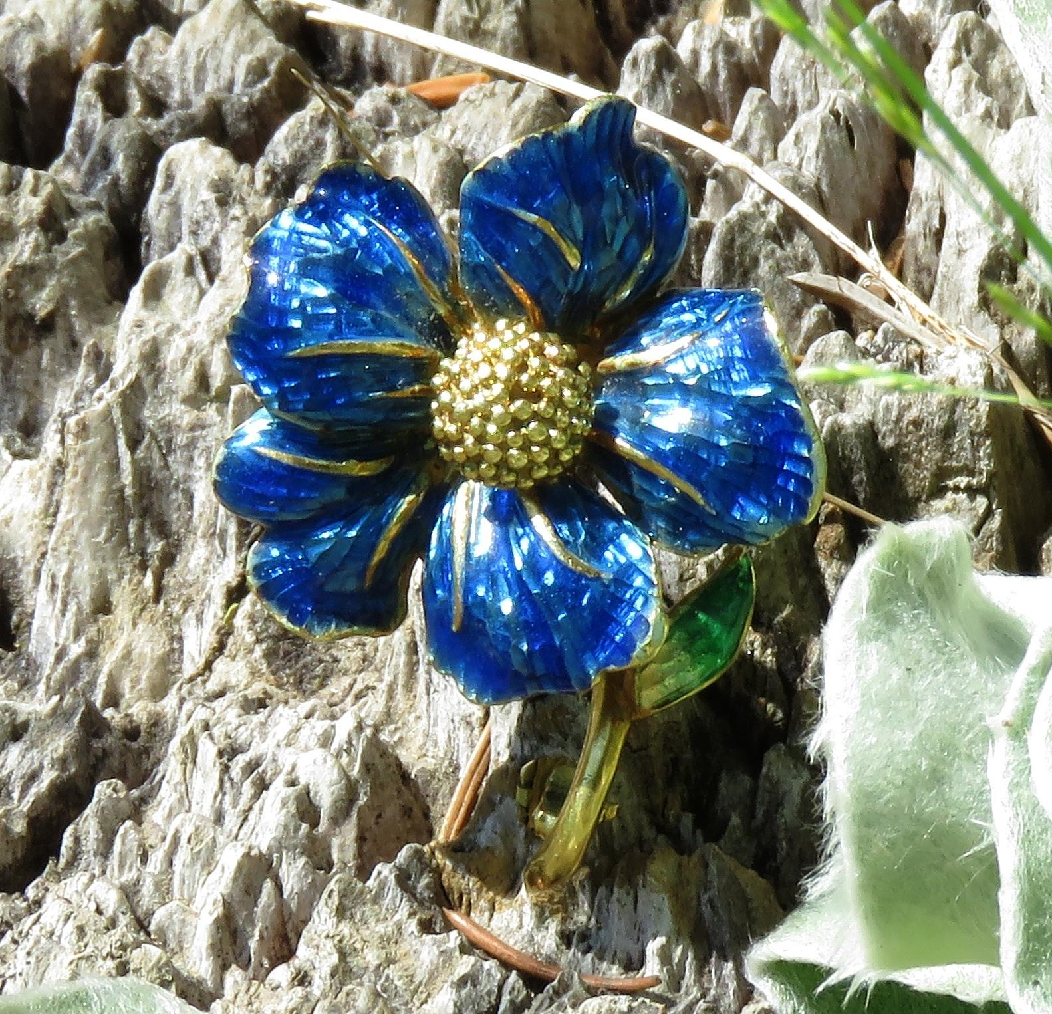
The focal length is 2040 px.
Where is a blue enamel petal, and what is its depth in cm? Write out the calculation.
Location: (346, 305)
Endpoints: (325, 423), (370, 168)
Apparent span = √((370 - 325)² + (423 - 168)²) = 259 px
True span ≈ 1.8 cm
Distance = focal length · true span / apparent span = 2040 · 1.8 / 259 = 14.2 cm
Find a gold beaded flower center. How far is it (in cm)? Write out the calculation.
Location: (511, 406)
Endpoints: (491, 484), (528, 330)
Apparent span = √((528 - 491)² + (484 - 330)²) = 158 px
True span ≈ 1.1 cm
Distance = focal length · true span / apparent span = 2040 · 1.1 / 158 = 14.2 cm
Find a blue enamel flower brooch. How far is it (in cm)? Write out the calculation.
Location: (505, 412)
Endpoints: (227, 442), (795, 391)
Apparent span = √((795 - 227)² + (442 - 391)²) = 570 px
True span ≈ 3.9 cm
Distance = focal length · true span / apparent span = 2040 · 3.9 / 570 = 14.0 cm
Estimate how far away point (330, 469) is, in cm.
14.5
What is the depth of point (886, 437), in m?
0.15
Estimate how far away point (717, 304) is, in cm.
13.9
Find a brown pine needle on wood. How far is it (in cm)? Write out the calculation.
Location: (534, 963)
Endpoints: (442, 911), (656, 987)
Apparent span = √((656 - 442)² + (987 - 911)²) = 227 px
True span ≈ 1.6 cm
Distance = focal length · true span / apparent span = 2040 · 1.6 / 227 = 14.4 cm
